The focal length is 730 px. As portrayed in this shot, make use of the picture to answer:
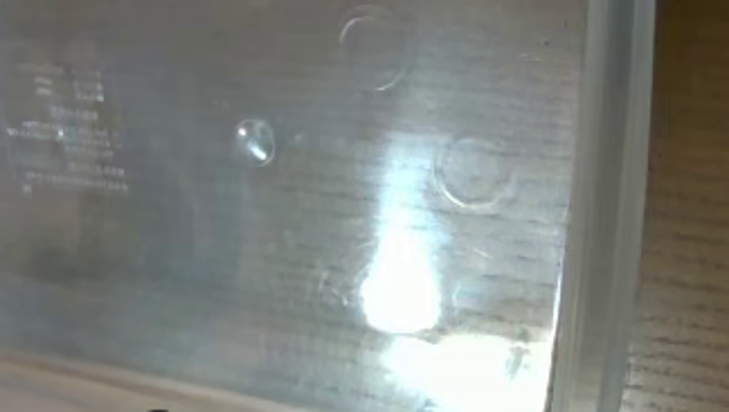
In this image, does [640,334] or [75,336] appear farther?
[75,336]

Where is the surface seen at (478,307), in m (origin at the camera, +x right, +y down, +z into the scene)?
(0.030, 0.027, 0.191)

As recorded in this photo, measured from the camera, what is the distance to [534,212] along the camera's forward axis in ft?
0.587

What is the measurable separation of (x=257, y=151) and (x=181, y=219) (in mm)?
33

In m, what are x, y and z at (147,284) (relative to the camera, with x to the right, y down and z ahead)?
(-0.063, 0.023, 0.229)

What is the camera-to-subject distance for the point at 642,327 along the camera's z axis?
0.175m

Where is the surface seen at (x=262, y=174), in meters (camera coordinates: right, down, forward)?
(-0.027, -0.008, 0.206)

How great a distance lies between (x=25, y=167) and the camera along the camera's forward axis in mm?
236

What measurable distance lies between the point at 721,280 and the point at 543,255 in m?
0.044

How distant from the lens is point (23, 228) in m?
0.242

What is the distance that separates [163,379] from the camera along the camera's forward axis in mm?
236

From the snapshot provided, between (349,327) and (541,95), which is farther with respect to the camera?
(349,327)

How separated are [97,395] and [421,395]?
109mm

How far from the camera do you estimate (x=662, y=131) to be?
0.162m

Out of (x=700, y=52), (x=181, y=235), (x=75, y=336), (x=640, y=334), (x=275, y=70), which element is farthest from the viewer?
(x=75, y=336)

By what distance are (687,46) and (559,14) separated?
30mm

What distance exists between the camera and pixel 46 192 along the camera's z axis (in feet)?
0.772

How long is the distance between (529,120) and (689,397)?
8.2 cm

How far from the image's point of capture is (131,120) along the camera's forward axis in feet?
0.713

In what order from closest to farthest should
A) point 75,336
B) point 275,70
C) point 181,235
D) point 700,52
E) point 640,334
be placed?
1. point 700,52
2. point 640,334
3. point 275,70
4. point 181,235
5. point 75,336

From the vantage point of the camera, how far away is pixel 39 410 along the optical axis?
259 millimetres

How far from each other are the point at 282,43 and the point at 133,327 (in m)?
0.101
